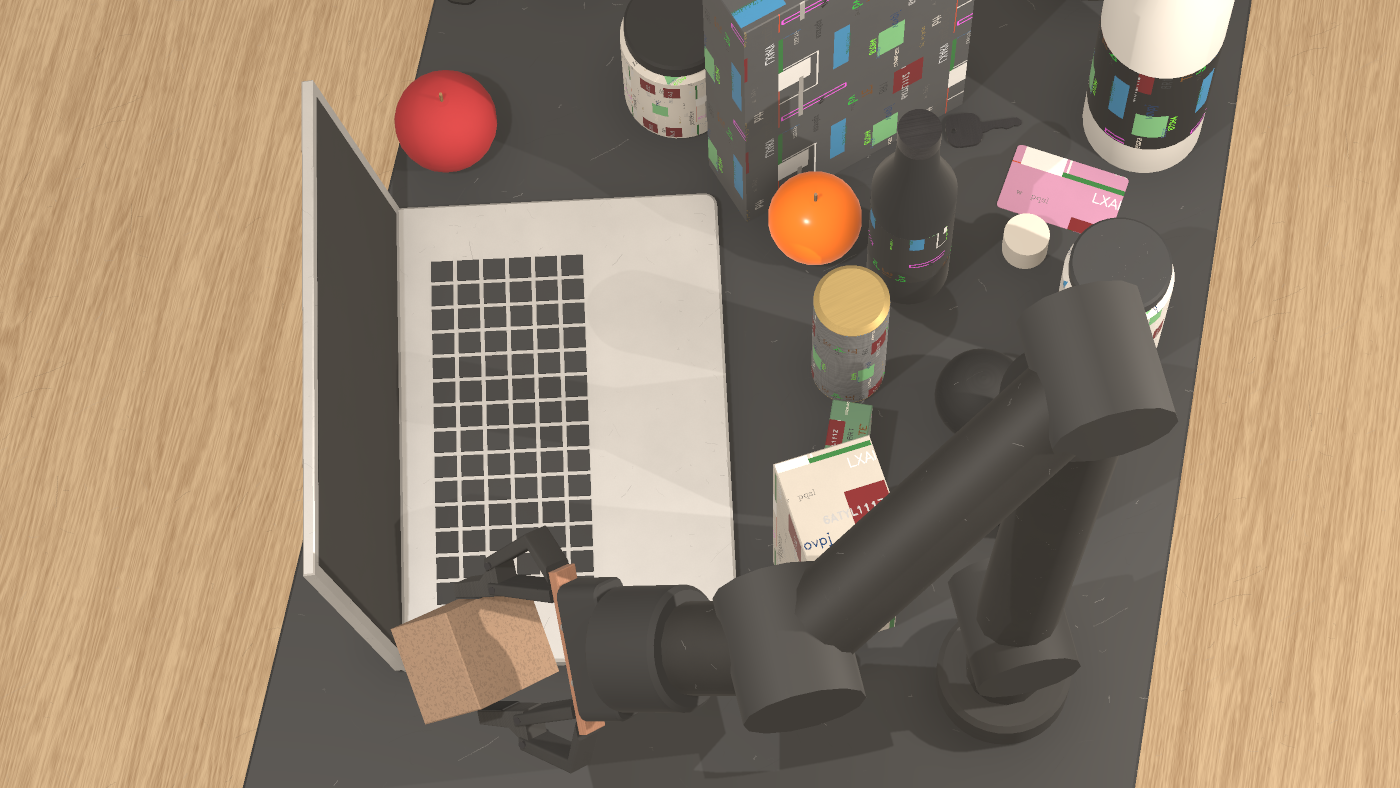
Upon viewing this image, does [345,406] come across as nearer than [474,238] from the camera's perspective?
Yes

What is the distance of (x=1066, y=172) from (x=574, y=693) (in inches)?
28.08

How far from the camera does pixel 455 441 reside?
2.51 meters

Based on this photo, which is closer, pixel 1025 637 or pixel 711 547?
pixel 1025 637

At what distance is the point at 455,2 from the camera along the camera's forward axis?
264.7cm

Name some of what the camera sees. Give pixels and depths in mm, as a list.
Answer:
- card (1060, 190): 2582 mm
- key (973, 128): 2600 mm

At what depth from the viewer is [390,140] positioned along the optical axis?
3.47 m

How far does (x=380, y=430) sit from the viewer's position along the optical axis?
8.036 feet

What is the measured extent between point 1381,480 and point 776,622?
4.935 feet

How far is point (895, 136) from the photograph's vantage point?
2.59 metres

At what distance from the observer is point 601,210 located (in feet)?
8.44

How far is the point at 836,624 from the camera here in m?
1.94

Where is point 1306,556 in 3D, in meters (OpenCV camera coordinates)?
(0.571, 0.153, 3.297)

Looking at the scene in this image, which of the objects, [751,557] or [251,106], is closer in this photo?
[751,557]

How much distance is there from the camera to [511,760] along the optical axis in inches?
95.76

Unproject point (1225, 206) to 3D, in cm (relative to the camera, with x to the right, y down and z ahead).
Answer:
(51.5, -18.4, 343.0)

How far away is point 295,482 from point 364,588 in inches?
39.20

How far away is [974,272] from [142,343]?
1120 millimetres
